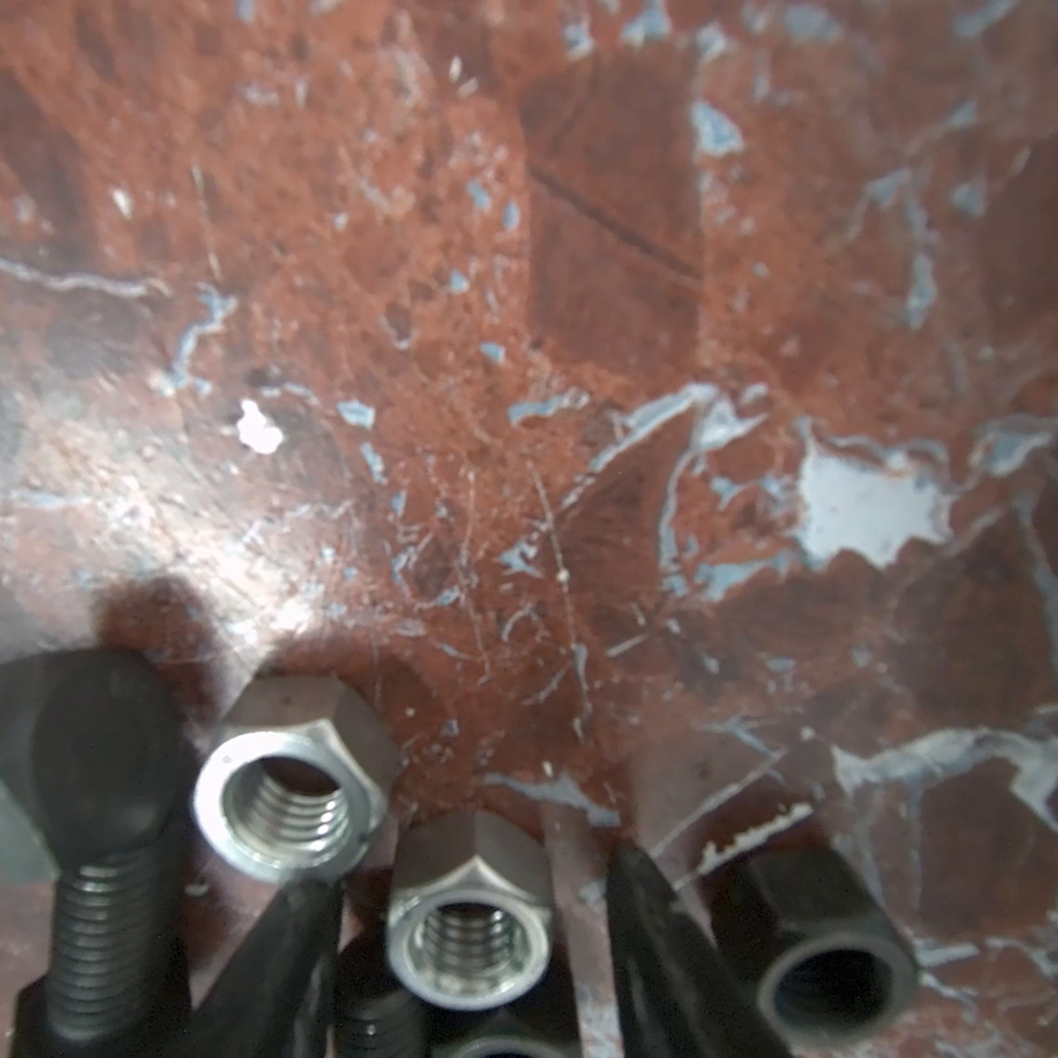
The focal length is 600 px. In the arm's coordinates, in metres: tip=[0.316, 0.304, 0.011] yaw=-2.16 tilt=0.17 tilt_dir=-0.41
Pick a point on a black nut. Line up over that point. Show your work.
Black nut: at (825, 953)
Going straight down, the gripper lands at: (462, 875)
Offset right in the image ≈ 0.055 m
Offset up in the image ≈ -0.007 m
Image right, in the arm's axes = (cos(yaw), sin(yaw)) = (cos(-2.16), sin(-2.16)) = (-0.556, -0.831)
Image up, in the arm's axes = (-sin(yaw), cos(yaw)) = (0.831, -0.556)
Move = offset right × image right + offset up × image up = 0.055 × (-0.556, -0.831) + (-0.007) × (0.831, -0.556) = (-0.036, -0.042) m
Target = tip + move = (0.316, 0.304) + (-0.036, -0.042) = (0.280, 0.262) m
Distance to move = √((-0.036)² + (-0.042)²) = 0.055 m
Lined up already (within 0.02 m)? 0.055 ≥ 0.02, so no
